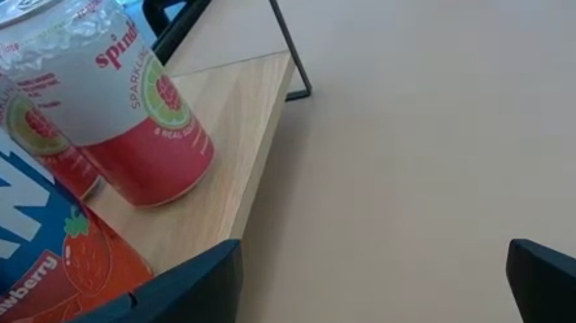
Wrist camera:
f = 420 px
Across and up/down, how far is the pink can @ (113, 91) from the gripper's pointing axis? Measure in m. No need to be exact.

Shift 0.12 meters to the left and 0.03 meters up.

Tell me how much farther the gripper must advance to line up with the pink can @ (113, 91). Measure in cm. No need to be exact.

Something like 11 centimeters.

